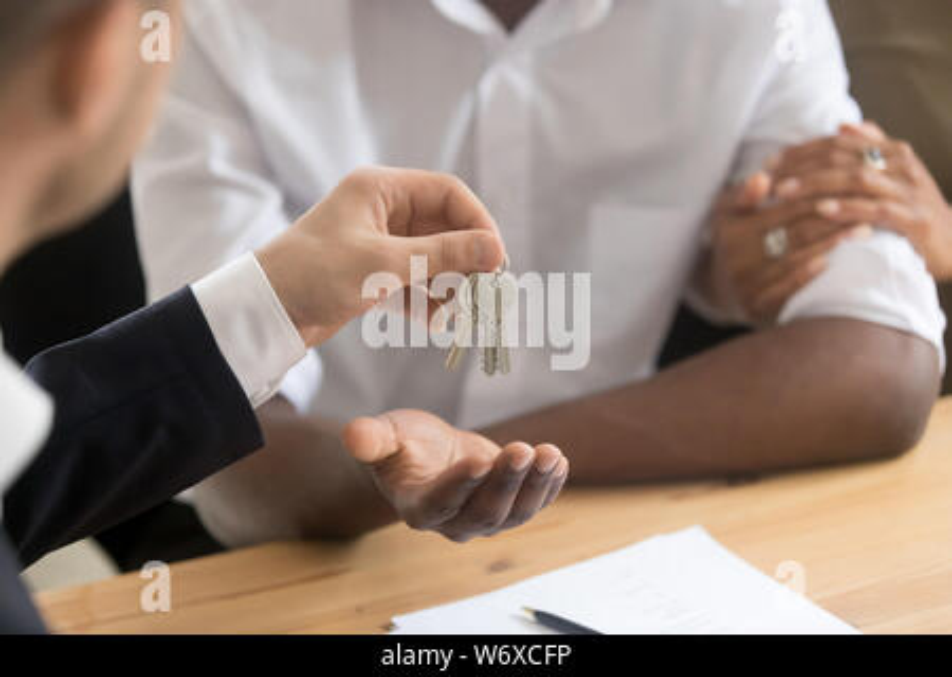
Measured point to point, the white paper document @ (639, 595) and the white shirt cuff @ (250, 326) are 0.30 meters apart.
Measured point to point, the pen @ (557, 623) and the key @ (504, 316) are 0.19 meters apart.
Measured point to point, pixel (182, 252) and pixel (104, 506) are 0.18 meters apart.
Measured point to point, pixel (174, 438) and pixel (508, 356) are 0.20 meters apart.
